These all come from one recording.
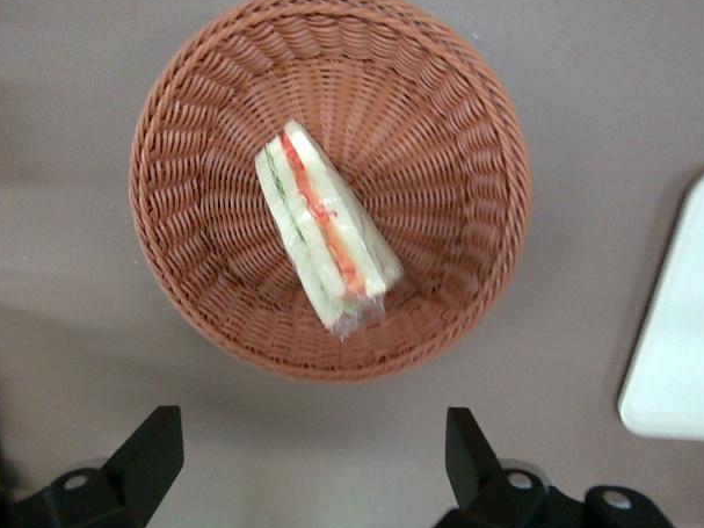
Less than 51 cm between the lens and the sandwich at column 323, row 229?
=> yes
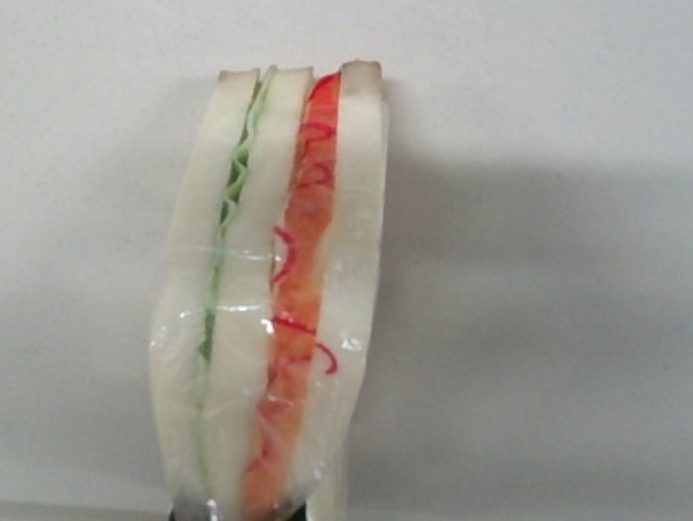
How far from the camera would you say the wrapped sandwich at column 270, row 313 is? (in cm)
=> around 13.9 cm
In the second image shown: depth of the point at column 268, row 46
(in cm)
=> around 20.3 cm
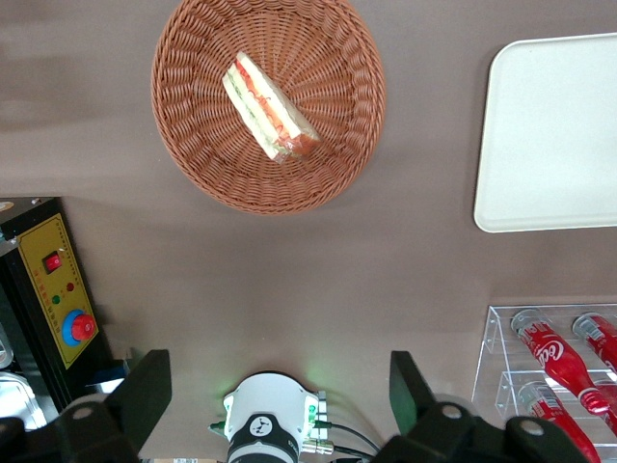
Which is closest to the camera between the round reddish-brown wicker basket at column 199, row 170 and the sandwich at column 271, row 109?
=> the sandwich
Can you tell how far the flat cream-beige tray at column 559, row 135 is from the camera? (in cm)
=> around 52.0 cm
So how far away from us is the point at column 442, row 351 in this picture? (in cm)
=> around 68.9 cm
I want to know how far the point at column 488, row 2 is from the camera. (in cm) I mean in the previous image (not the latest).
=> around 20.1 cm
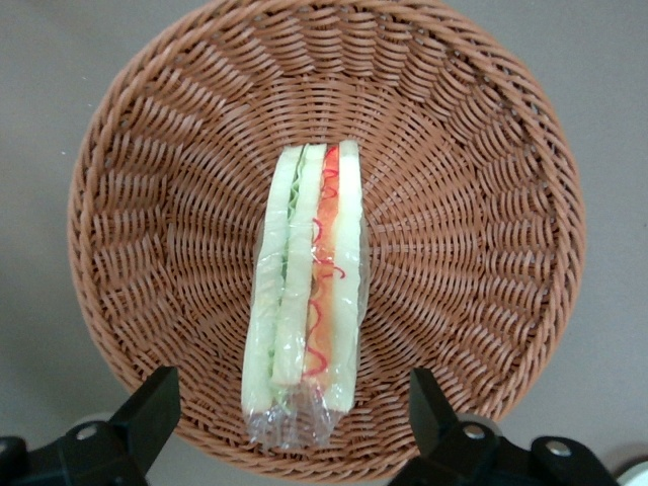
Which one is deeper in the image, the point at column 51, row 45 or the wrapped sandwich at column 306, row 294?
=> the point at column 51, row 45
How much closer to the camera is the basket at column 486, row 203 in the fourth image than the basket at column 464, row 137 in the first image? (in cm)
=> 8.5 cm
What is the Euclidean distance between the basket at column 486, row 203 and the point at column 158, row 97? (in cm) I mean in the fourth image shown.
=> around 20.9 cm
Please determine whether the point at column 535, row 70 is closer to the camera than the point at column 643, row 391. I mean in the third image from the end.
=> yes
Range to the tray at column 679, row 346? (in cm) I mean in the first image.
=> around 41.6 cm
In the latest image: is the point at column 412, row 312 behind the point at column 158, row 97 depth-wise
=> yes
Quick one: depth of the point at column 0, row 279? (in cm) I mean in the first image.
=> around 41.9 cm
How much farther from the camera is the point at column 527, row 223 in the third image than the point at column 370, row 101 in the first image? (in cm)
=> 23.4 cm
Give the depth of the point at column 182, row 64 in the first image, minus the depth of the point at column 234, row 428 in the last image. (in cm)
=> 4.1 cm
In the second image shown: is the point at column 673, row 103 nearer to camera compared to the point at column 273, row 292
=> no
